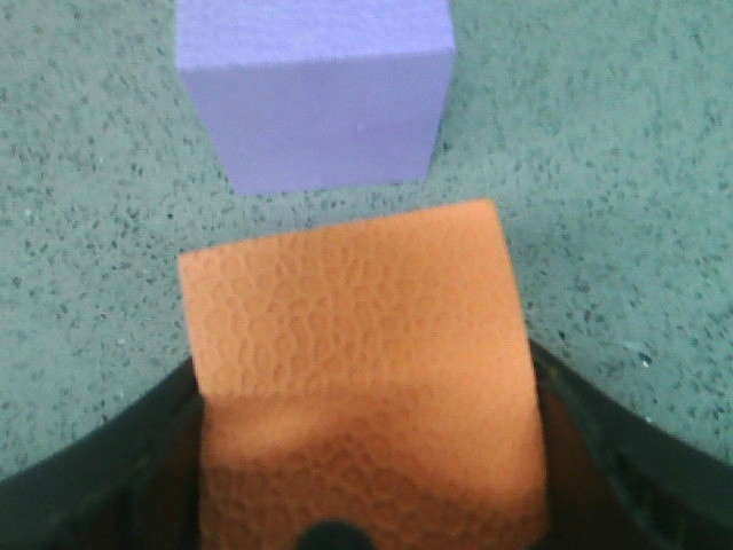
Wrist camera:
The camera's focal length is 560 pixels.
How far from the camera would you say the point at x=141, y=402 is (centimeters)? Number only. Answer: 8.7
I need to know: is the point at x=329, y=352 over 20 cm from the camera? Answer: No
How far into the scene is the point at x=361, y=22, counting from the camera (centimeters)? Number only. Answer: 12.2
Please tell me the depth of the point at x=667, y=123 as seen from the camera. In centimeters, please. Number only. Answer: 18.3
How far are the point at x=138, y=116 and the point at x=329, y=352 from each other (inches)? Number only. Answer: 5.0
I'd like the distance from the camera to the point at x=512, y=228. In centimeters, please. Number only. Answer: 16.9
